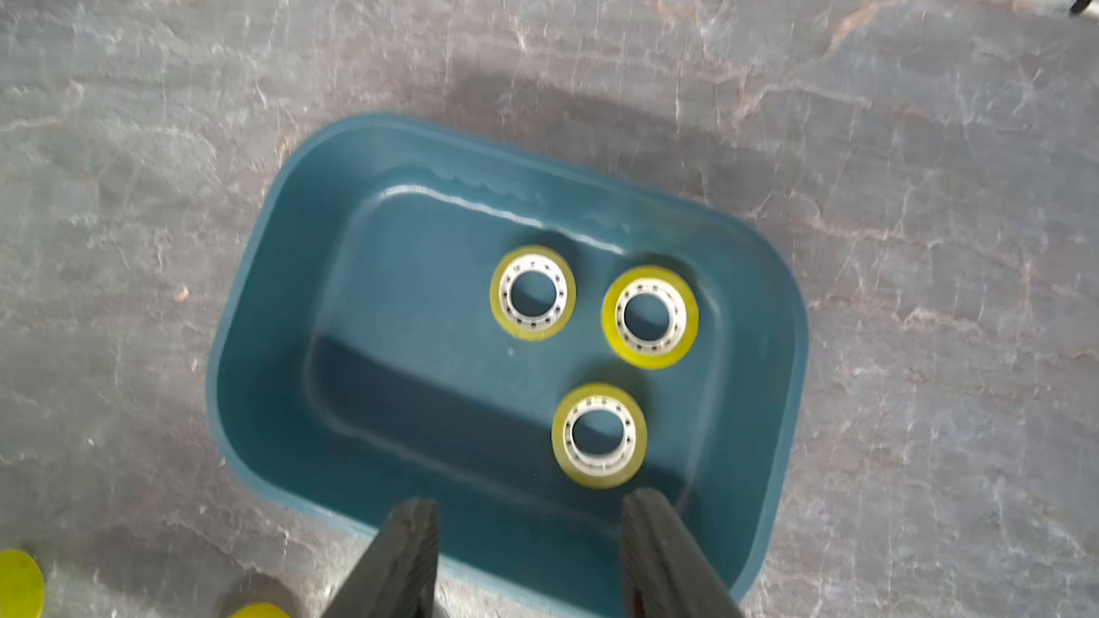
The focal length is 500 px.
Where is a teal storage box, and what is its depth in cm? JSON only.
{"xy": [378, 398], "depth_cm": 27.1}
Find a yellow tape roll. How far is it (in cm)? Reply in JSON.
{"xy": [4, 575], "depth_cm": 26.2}
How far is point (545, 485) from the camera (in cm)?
25.8
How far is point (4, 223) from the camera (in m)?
0.305
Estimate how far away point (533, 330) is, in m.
0.257
